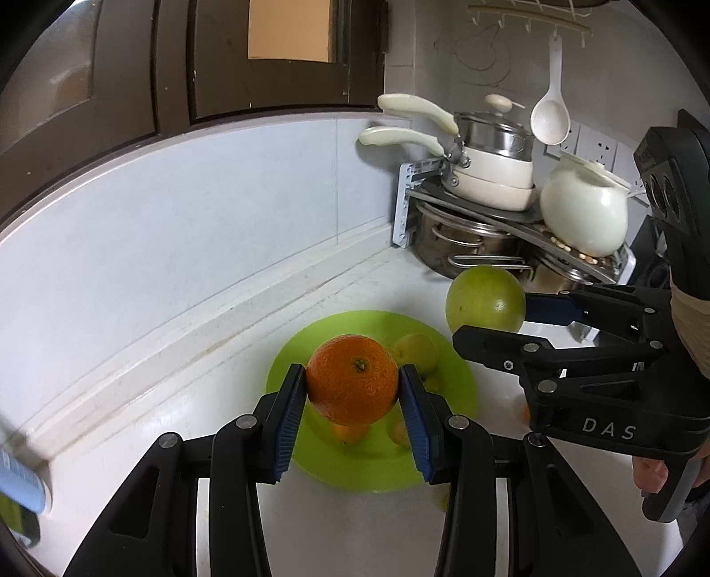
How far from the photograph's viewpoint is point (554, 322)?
0.14m

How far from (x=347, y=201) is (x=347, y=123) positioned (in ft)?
0.41

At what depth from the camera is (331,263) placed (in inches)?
16.70

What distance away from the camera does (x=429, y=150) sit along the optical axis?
35.7cm

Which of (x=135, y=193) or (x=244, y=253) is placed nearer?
(x=135, y=193)

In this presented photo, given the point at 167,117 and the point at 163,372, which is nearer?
the point at 167,117

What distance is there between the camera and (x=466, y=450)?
0.06 meters

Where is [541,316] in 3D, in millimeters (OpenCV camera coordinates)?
(119, 9, 141)

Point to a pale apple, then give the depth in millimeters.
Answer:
[416,350], 270 millimeters

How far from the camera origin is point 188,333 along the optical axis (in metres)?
0.28

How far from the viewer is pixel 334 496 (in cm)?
19.5

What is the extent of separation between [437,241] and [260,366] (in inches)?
12.82

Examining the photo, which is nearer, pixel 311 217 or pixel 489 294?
pixel 489 294

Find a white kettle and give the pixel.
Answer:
(583, 209)

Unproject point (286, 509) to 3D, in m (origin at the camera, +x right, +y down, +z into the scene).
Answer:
(-0.057, 0.183, 0.183)

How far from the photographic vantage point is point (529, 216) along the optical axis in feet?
1.16

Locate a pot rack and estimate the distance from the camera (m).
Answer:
(510,222), 0.347 m

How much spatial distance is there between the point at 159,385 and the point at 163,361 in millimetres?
35

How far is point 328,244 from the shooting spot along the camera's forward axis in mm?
421

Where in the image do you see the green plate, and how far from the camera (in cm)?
[461, 377], 27.6 cm

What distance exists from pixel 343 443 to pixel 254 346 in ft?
0.56
